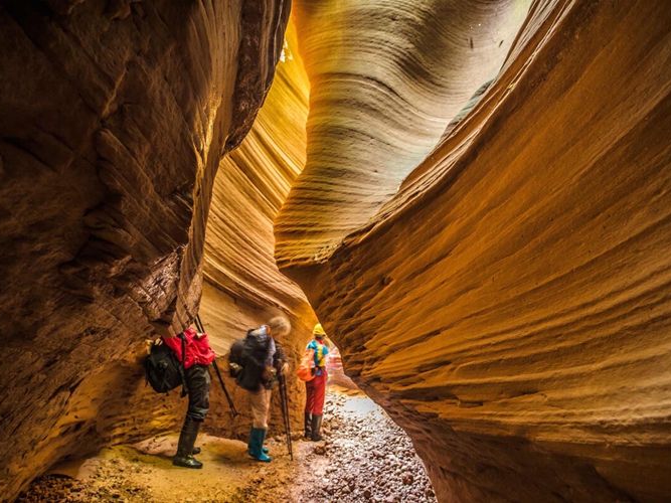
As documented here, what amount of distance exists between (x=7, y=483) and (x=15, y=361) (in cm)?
115

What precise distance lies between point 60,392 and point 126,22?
1.97 m

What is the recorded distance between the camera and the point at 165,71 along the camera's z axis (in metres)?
1.20

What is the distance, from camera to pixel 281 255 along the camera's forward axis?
12.0ft

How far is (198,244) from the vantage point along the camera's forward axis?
2280 millimetres

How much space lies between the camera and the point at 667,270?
3.75 feet

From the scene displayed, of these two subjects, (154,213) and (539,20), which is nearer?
(154,213)

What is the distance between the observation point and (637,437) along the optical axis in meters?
1.16

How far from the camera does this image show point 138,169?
49.2 inches

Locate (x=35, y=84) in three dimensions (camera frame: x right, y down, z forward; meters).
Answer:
(-0.72, -0.40, 0.88)

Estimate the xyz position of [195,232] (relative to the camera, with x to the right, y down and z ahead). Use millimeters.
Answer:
(-807, -108, 2095)

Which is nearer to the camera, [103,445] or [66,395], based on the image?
[66,395]

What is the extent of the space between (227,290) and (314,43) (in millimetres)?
4146

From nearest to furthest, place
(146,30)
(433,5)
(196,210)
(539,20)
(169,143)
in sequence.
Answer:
1. (146,30)
2. (169,143)
3. (196,210)
4. (539,20)
5. (433,5)

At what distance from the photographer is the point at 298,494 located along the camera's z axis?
11.5 ft

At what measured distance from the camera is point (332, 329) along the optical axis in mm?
3123

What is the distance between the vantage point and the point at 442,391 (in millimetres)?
2079

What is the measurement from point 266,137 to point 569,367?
5606 mm

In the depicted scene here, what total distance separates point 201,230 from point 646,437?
230 cm

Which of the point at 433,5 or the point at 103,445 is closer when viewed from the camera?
the point at 103,445

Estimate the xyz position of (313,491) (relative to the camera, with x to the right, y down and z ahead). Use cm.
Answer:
(-22, 240, 360)

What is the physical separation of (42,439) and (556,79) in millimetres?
3515

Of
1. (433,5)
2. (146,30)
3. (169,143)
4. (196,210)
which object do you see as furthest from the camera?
(433,5)
